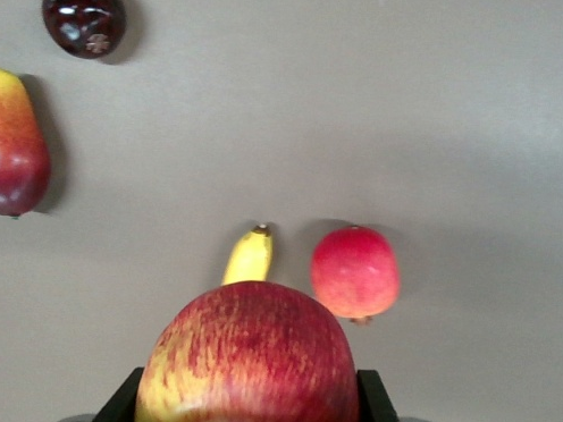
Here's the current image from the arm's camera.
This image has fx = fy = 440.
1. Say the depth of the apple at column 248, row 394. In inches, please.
4 inches
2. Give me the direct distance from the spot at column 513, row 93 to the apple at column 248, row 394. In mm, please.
366 millimetres
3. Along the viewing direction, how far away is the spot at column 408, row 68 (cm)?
38 centimetres
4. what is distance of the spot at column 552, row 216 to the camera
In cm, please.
40 centimetres
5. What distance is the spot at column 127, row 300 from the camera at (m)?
0.44 metres
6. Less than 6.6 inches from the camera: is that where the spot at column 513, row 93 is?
No
